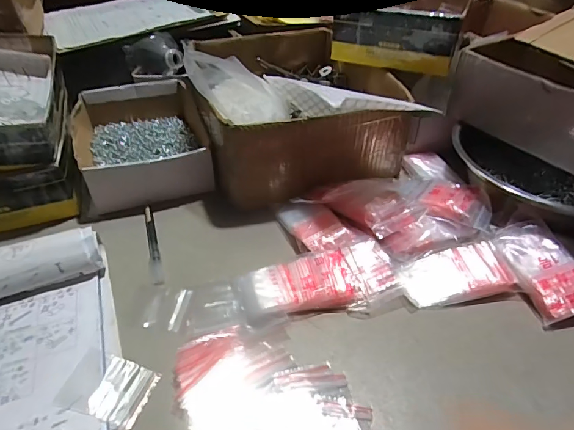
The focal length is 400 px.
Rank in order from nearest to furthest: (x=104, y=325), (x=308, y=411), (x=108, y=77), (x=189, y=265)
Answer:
(x=308, y=411) < (x=104, y=325) < (x=189, y=265) < (x=108, y=77)

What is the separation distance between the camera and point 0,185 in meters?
0.453

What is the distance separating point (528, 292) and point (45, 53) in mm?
728

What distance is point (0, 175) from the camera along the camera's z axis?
0.450 metres

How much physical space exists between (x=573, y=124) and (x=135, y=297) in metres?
0.518

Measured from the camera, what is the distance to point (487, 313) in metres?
0.404

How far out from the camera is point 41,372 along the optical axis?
33.8 centimetres

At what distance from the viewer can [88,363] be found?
34.3 cm

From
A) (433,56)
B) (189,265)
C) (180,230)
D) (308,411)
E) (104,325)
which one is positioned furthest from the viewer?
(433,56)

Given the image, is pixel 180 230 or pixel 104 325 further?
pixel 180 230

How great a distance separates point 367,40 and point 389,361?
1.463ft

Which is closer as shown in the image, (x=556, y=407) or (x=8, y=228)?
(x=556, y=407)

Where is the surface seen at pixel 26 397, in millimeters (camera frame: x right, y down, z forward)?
(-212, 149, 323)

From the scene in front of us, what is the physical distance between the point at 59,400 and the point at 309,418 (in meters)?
0.202

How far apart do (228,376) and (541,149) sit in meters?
0.456

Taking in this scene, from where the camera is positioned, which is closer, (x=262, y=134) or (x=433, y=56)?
(x=262, y=134)

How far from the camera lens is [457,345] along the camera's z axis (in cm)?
37.2

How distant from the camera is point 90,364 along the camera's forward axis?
343 millimetres

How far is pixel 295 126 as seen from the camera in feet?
1.503

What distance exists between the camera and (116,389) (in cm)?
32.8

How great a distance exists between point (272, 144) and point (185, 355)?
249mm

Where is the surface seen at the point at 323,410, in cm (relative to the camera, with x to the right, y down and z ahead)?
(3.0, 15.9, 32.2)

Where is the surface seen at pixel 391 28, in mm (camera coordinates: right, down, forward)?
(146, -262, 557)
